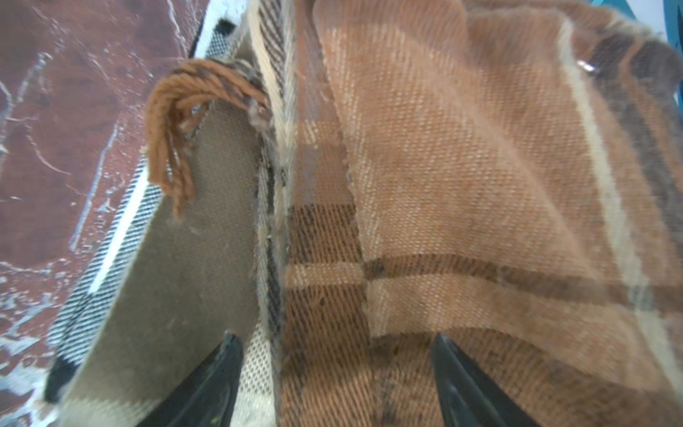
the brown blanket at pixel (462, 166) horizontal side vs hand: right
